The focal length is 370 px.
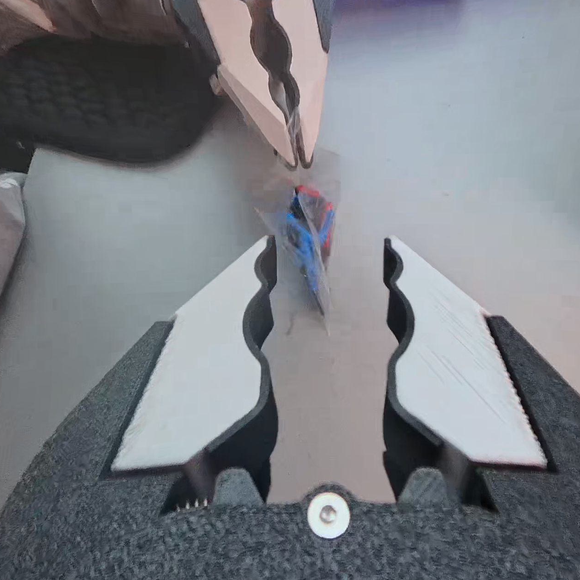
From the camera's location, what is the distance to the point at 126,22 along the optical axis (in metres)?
0.302

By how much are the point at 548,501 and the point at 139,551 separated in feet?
0.194

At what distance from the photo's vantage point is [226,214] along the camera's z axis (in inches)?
10.96

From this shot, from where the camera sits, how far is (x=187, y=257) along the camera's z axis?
0.266m

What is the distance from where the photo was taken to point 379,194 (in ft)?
0.910

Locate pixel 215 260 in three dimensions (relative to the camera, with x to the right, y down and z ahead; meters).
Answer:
(-0.049, -0.022, 0.264)

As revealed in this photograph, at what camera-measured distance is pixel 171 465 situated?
0.066m

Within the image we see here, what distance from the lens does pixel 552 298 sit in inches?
9.23

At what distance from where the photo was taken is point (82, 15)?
303mm

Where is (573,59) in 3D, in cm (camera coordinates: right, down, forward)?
(28.1, -22.9, 32.7)

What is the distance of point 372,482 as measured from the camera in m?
0.202

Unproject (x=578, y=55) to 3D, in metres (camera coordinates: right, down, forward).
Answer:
(0.289, -0.236, 0.329)

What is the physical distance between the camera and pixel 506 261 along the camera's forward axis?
0.248 metres

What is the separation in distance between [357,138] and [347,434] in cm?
22.9
